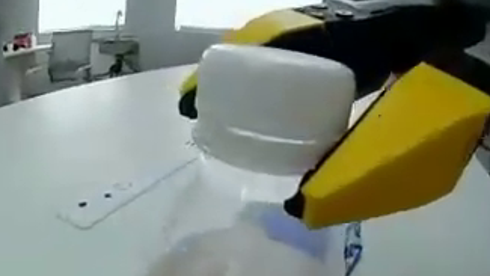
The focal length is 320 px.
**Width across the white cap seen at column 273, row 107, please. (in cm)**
3.0

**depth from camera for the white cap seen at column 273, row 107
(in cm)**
5.4

